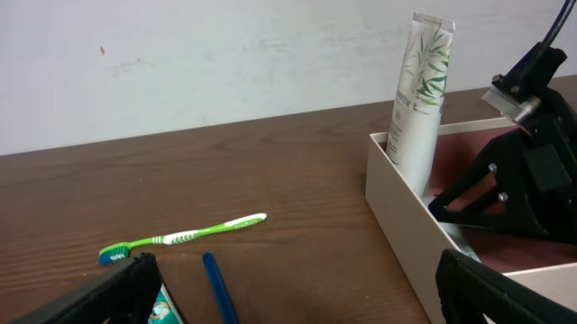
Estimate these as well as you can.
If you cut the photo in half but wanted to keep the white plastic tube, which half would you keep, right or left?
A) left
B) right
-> B
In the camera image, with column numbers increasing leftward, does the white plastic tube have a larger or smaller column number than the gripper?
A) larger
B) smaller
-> B
